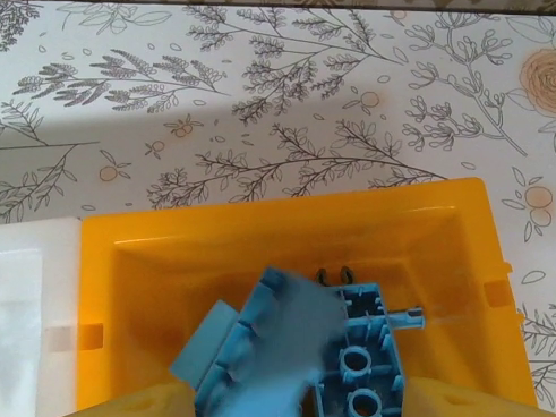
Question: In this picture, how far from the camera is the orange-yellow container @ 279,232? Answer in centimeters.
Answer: approx. 13.1 cm

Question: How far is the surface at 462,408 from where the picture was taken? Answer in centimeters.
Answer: approx. 7.3 cm

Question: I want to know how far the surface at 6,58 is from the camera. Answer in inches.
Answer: approx. 9.7 in

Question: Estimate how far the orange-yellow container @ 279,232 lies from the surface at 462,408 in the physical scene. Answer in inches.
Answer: approx. 2.8 in

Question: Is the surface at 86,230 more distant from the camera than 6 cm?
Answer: yes

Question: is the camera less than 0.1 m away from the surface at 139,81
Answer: no

